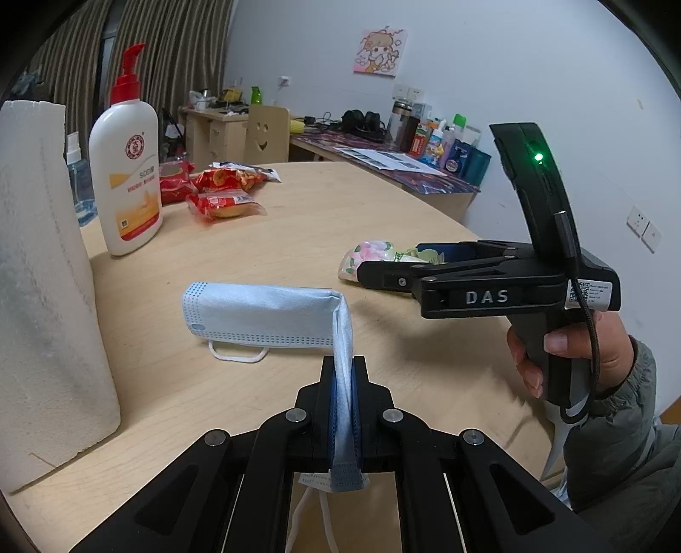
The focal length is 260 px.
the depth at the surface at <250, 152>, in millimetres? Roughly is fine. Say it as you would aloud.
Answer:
eight hundred ninety-one millimetres
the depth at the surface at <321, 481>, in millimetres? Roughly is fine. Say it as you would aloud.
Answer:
ninety-three millimetres
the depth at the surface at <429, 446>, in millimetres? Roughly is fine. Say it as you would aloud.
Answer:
sixty-four millimetres
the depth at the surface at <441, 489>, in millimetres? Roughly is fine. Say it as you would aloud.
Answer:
forty-seven millimetres
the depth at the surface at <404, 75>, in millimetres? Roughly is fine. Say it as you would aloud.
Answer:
eight hundred thirty-four millimetres
